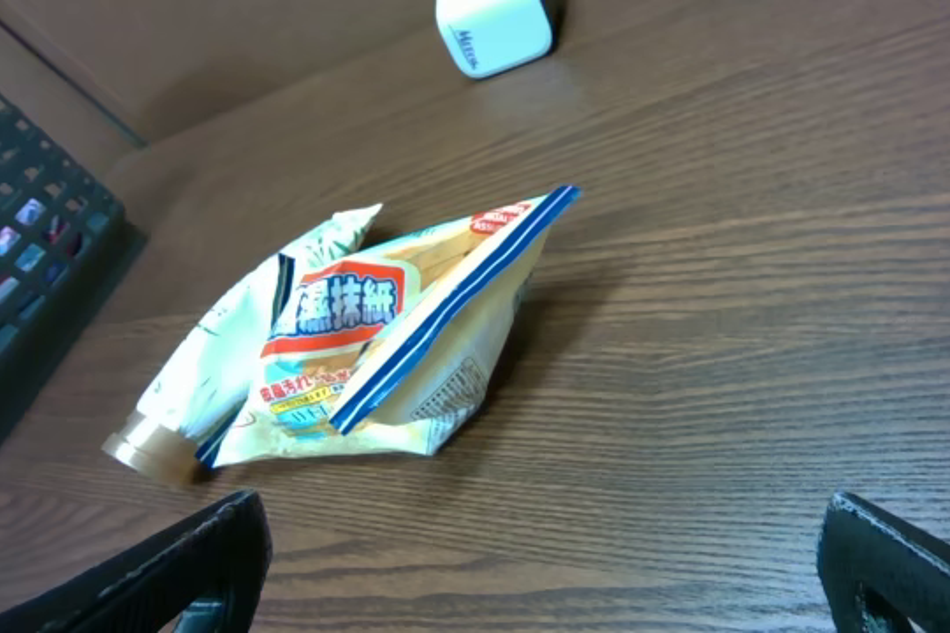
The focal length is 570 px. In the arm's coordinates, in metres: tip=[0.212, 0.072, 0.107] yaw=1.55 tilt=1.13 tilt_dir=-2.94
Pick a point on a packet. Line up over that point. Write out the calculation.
Packet: pixel (379, 354)
Going straight down, the gripper lands at: (699, 631)
Error right in the image ≈ -0.094 m
Error up in the image ≈ 0.090 m
Image right, in the arm's axes = (cos(yaw), sin(yaw)) = (cos(1.55), sin(1.55)) = (0.021, 1.000)
Image up, in the arm's axes = (-sin(yaw), cos(yaw)) = (-1.000, 0.021)
Move = error right * image right + error up * image up = -0.094 * (0.021, 1.000) + 0.090 * (-1.000, 0.021) = (-0.092, -0.092) m
New position = tip + move = (0.212, 0.072) + (-0.092, -0.092) = (0.120, -0.020) m
Distance to move = sqrt((-0.092)^2 + (-0.092)^2) = 0.130 m
Lined up already (within 0.02 m)? 0.130 >= 0.02, so no
